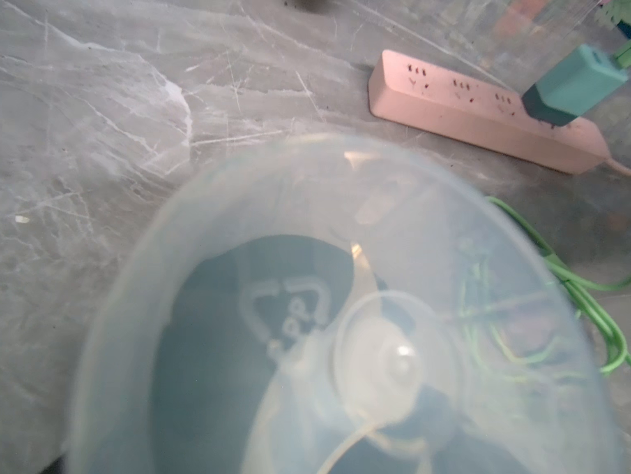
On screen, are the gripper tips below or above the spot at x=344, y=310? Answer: below
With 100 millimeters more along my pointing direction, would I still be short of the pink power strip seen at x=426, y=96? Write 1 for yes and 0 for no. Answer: 1
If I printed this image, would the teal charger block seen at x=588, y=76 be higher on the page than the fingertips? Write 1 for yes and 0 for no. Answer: 1
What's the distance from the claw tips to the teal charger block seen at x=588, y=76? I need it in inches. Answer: 12.0 inches
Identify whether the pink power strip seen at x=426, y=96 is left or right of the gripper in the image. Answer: right
